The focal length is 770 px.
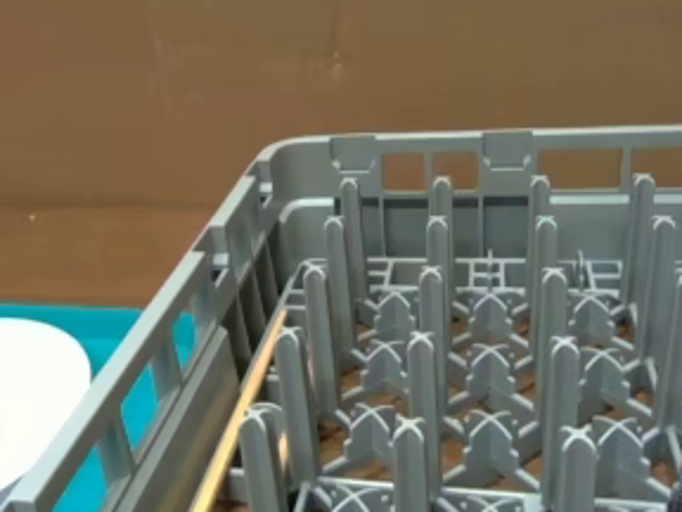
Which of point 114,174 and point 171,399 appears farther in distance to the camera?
point 114,174

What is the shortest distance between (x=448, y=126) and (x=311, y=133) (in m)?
0.108

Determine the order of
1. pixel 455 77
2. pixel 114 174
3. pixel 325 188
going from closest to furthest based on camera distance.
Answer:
pixel 325 188, pixel 455 77, pixel 114 174

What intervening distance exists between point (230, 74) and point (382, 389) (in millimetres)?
314

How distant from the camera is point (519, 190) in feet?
1.573

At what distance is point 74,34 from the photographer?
0.616 meters

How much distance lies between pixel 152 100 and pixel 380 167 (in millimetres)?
239

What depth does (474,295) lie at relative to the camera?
47.1 centimetres

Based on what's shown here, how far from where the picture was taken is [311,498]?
13.09 inches

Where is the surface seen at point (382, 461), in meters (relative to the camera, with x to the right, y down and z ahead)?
(0.018, 0.093, 0.353)

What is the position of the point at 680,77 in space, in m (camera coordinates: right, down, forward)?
(0.230, -0.122, 0.535)

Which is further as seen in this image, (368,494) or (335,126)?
(335,126)

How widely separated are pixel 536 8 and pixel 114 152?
36.4 centimetres

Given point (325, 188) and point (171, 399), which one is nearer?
point (171, 399)

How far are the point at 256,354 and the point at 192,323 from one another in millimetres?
46

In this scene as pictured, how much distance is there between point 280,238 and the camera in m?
0.481

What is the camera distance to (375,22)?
0.561 meters

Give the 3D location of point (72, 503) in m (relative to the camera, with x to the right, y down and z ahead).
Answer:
(-0.117, 0.107, 0.327)

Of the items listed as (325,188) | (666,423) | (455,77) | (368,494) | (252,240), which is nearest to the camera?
(368,494)

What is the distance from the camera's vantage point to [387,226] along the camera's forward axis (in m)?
0.510

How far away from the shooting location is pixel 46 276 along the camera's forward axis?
575mm

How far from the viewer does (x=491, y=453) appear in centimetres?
34.6

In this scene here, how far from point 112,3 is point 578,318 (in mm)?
423
